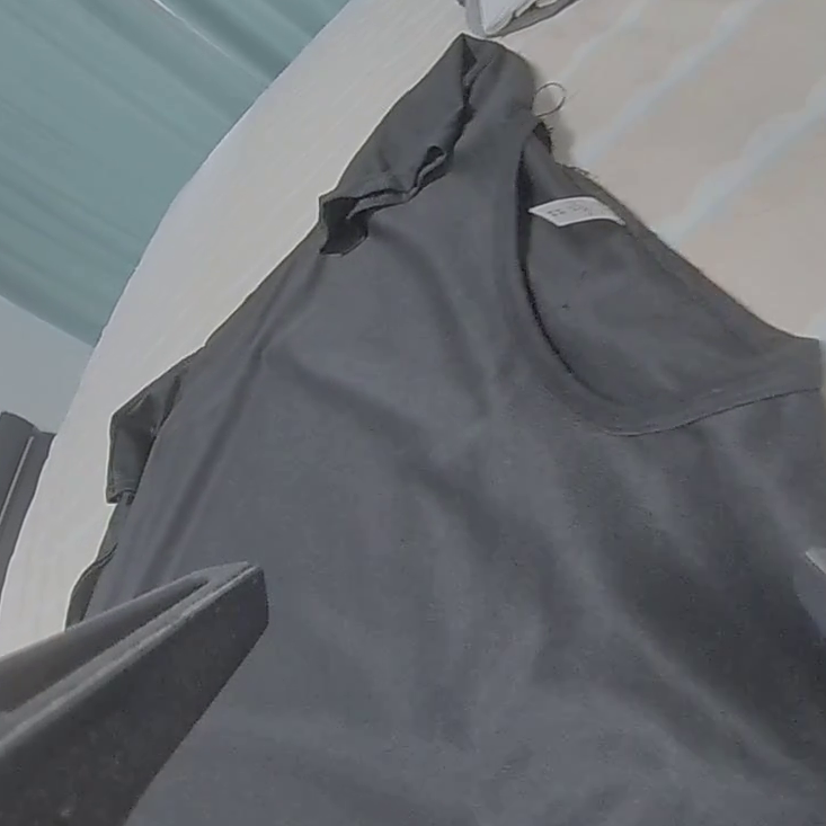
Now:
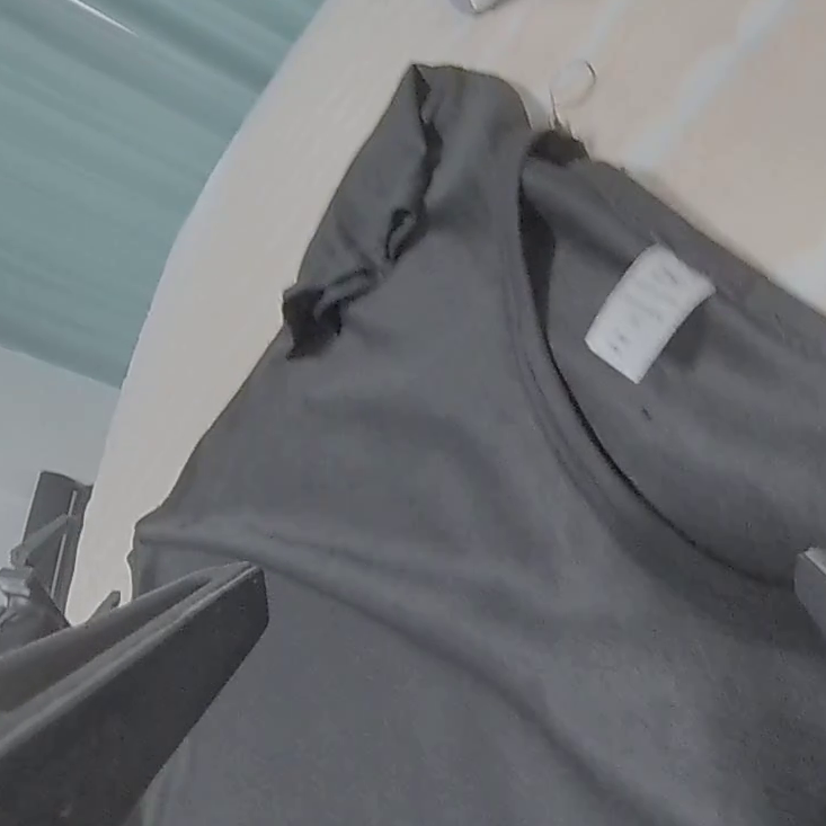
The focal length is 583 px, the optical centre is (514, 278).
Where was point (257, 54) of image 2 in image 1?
[272, 41]
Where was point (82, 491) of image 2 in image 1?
[42, 435]
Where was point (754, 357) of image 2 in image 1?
[630, 275]
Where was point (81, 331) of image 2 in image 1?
[63, 285]
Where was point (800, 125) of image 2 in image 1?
[687, 141]
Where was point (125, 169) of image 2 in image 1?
[131, 130]
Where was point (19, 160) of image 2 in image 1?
[30, 106]
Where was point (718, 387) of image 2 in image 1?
[606, 292]
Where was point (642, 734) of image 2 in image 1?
[532, 503]
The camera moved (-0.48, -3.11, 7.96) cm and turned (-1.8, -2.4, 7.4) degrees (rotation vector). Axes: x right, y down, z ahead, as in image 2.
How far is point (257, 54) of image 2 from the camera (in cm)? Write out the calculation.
In image 1: (272, 41)
Lens distortion: too large to triangulate
Depth by eye ≈ 150.0 cm
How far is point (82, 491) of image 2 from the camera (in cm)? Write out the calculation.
In image 1: (42, 435)
Lens distortion: too large to triangulate
Depth by eye ≈ 195.4 cm
